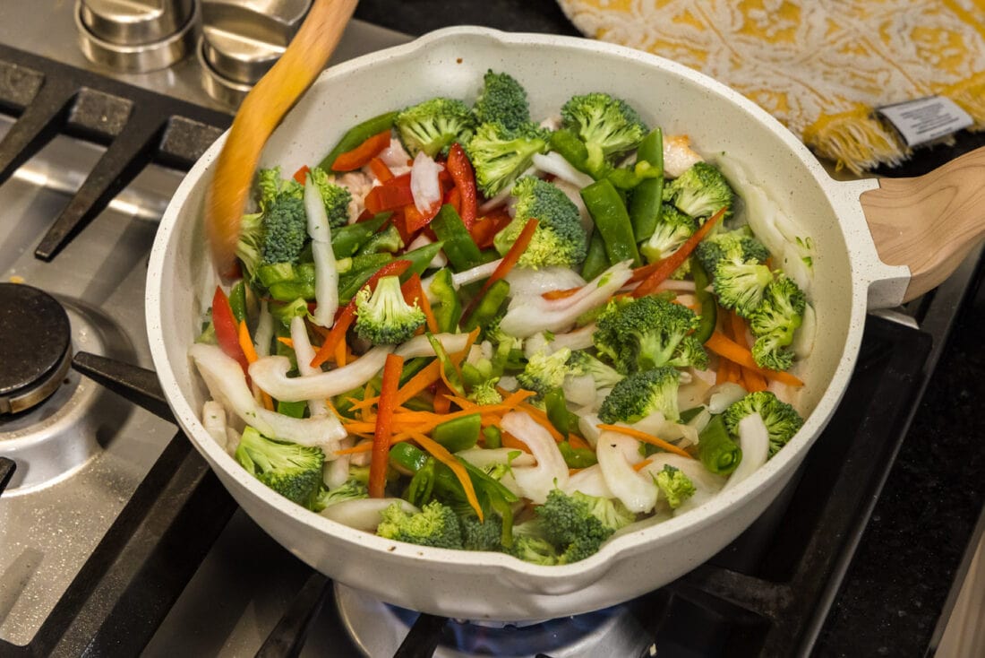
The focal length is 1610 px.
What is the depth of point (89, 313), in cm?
76.8
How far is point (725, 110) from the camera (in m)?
0.725
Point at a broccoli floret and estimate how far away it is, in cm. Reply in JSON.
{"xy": [649, 335], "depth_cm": 67.6}
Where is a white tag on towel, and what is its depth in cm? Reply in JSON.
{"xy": [926, 118], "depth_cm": 84.4}
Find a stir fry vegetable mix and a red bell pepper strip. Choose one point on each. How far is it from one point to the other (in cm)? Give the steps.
Stir fry vegetable mix: at (501, 327), depth: about 69.2 cm
Red bell pepper strip: at (384, 424), depth: about 64.9 cm
Offset in the image plane: about 6.1 cm
Depth offset = 69.2 - 64.9 = 4.3 cm
Total distance = sqrt(offset in the image plane^2 + depth offset^2) = sqrt(6.1^2 + 4.3^2) = 7.5 cm
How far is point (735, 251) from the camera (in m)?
0.704
